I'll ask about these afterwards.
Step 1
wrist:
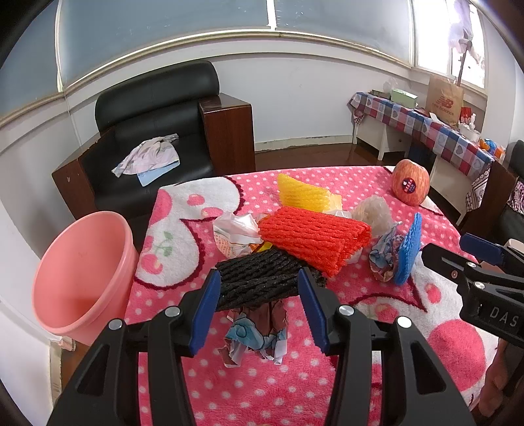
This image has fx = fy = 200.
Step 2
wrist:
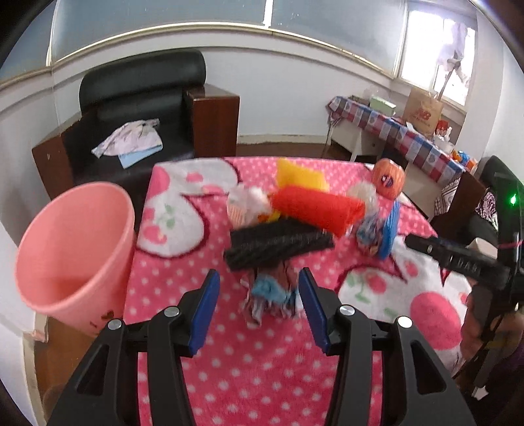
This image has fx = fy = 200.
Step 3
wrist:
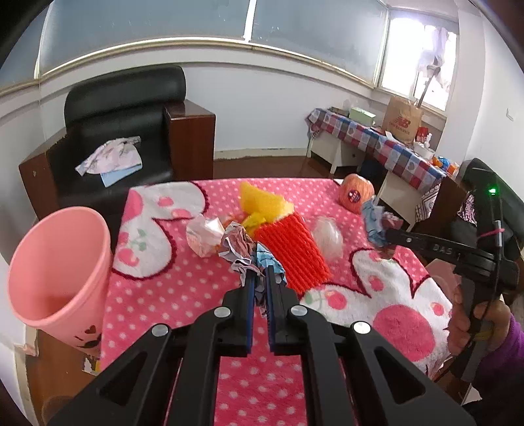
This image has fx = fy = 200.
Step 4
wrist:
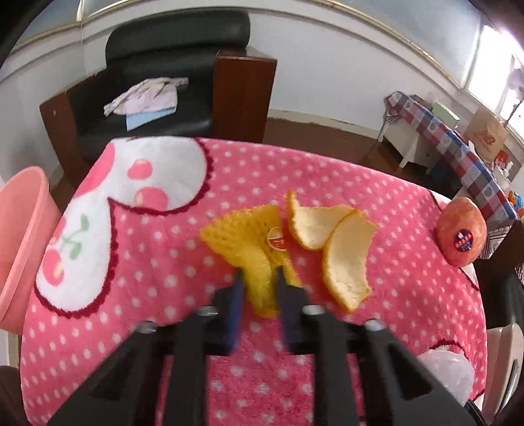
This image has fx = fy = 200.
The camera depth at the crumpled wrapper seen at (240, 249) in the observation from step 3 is 141 mm.
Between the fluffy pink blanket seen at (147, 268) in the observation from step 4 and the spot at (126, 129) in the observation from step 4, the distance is 626 mm.
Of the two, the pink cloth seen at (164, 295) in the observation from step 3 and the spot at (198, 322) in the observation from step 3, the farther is the pink cloth seen at (164, 295) in the observation from step 3.
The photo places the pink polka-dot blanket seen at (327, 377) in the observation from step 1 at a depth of 133 mm.
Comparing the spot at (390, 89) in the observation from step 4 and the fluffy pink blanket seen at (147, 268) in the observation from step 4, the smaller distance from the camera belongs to the fluffy pink blanket seen at (147, 268) in the observation from step 4.
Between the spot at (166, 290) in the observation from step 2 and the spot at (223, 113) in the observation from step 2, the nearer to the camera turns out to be the spot at (166, 290) in the observation from step 2.
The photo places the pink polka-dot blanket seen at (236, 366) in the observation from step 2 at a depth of 141 mm.
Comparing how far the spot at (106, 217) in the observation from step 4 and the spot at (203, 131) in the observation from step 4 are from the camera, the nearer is the spot at (106, 217) in the observation from step 4.
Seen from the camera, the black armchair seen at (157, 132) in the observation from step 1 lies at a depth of 970 mm.
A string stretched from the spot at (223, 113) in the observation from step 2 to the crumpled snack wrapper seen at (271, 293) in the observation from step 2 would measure 718 mm.
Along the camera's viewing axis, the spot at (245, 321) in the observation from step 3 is 77 mm out.
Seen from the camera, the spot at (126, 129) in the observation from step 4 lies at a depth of 509 mm.
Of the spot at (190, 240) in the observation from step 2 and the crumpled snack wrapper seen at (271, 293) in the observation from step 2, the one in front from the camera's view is the crumpled snack wrapper seen at (271, 293) in the observation from step 2.
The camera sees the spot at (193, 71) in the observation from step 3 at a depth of 1056 mm.
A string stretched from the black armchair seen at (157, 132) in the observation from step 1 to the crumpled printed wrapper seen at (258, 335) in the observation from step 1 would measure 1189 mm.
